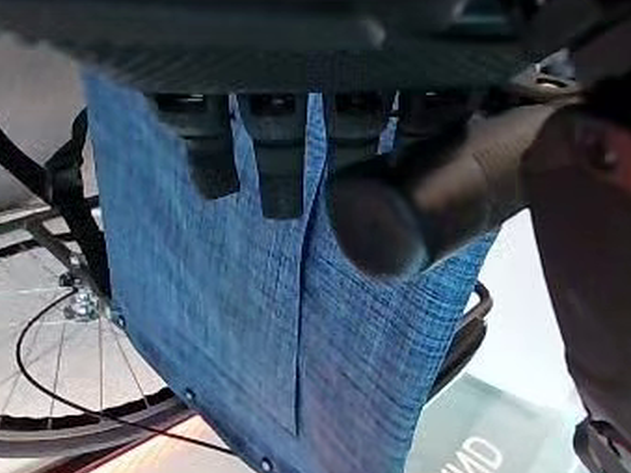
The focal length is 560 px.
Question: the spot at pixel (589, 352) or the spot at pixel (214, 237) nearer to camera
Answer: the spot at pixel (589, 352)

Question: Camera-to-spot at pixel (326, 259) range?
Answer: roughly 363mm

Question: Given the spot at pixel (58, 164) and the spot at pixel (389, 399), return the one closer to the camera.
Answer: the spot at pixel (389, 399)

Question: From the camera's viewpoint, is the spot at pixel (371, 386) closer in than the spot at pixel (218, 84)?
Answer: no

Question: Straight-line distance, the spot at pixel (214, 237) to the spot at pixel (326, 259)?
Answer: roughly 128mm

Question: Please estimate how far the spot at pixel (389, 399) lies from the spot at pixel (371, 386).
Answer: roughly 18mm

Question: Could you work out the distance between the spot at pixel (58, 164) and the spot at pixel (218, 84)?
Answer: roughly 689mm

